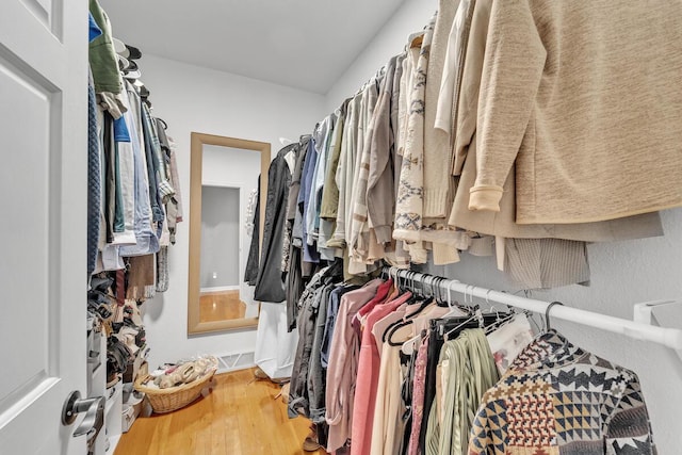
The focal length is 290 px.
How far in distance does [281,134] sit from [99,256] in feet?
6.22

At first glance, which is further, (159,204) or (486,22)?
(159,204)

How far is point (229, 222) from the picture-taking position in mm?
2412

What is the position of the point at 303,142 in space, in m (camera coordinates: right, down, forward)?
(-0.23, -0.51, 1.72)

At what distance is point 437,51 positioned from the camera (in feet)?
2.45

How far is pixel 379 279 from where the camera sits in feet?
4.17

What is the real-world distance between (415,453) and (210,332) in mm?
2002

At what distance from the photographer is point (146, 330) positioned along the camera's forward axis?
2.08m

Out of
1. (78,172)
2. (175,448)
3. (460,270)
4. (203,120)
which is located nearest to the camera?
(78,172)

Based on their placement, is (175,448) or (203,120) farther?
(203,120)

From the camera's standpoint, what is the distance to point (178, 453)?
1451mm

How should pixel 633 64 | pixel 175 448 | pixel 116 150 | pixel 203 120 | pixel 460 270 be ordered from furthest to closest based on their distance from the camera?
pixel 203 120 > pixel 175 448 > pixel 460 270 > pixel 116 150 > pixel 633 64

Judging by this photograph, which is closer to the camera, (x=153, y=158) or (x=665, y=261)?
(x=665, y=261)

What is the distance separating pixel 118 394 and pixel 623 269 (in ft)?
7.22

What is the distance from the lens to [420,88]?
0.77 m

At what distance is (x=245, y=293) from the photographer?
95.9 inches

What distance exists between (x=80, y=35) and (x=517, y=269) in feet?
3.53

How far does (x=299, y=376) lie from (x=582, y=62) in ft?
4.61

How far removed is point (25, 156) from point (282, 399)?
6.42ft

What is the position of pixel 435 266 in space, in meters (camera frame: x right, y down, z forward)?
(0.42, 0.18, 1.28)

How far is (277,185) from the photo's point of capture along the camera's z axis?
6.69ft

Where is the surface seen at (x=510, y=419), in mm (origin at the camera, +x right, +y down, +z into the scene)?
(320, 361, 539)

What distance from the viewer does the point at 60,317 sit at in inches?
20.9
